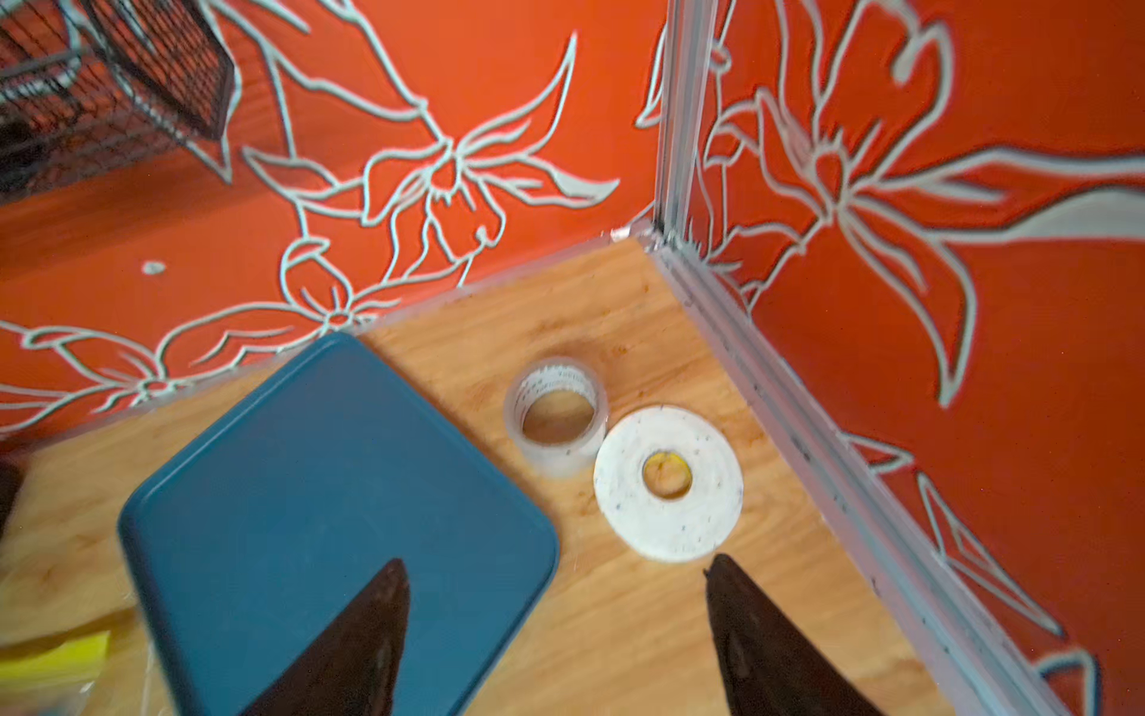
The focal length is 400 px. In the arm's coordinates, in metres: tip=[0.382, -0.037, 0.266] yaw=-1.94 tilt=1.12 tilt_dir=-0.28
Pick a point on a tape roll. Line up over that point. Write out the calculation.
Tape roll: at (555, 383)
Where the gripper would land: (618, 643)
Error right in the picture ≈ -0.046 m
Error up in the picture ≈ 0.199 m
Picture right, in the arm's axes = (cos(yaw), sin(yaw)) = (cos(-1.94), sin(-1.94)) = (-0.361, -0.933)
Picture up, in the arm's axes = (-sin(yaw), cos(yaw)) = (0.933, -0.361)
Move = error right * picture right + error up * picture up = -0.046 * (-0.361, -0.933) + 0.199 * (0.933, -0.361) = (0.202, -0.029) m
Target = tip + move = (0.382, -0.037) + (0.202, -0.029) = (0.584, -0.066) m
Distance to move = sqrt(0.202^2 + (-0.029)^2) = 0.204 m
Lined up to begin with (within 0.02 m)? 0.204 >= 0.02, so no
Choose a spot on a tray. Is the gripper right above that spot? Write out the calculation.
Tray: at (322, 483)
Where the gripper would land: (618, 643)
Error right in the picture ≈ -0.275 m
Error up in the picture ≈ 0.117 m
Picture right, in the arm's axes = (cos(yaw), sin(yaw)) = (cos(-1.94), sin(-1.94)) = (-0.361, -0.933)
Picture up, in the arm's axes = (-sin(yaw), cos(yaw)) = (0.933, -0.361)
Move = error right * picture right + error up * picture up = -0.275 * (-0.361, -0.933) + 0.117 * (0.933, -0.361) = (0.208, 0.214) m
Target = tip + move = (0.382, -0.037) + (0.208, 0.214) = (0.590, 0.177) m
Distance to move = sqrt(0.208^2 + 0.214^2) = 0.298 m
Lined up (within 0.02 m)? 0.298 >= 0.02, so no
